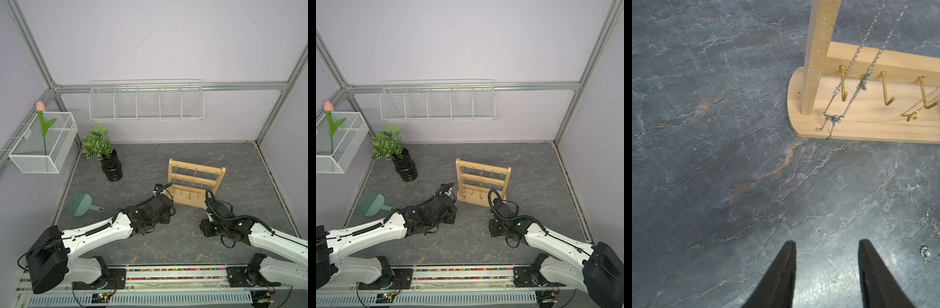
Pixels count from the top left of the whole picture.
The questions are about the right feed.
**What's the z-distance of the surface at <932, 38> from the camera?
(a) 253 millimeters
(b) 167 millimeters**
(a) 253 millimeters

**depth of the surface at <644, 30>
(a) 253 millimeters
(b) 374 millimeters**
(a) 253 millimeters

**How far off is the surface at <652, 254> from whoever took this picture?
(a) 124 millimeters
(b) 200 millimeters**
(b) 200 millimeters

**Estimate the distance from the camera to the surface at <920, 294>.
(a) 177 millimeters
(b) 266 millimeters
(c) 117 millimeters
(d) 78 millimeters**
(a) 177 millimeters

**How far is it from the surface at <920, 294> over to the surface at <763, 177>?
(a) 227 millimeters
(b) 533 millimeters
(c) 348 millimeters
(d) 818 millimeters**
(a) 227 millimeters

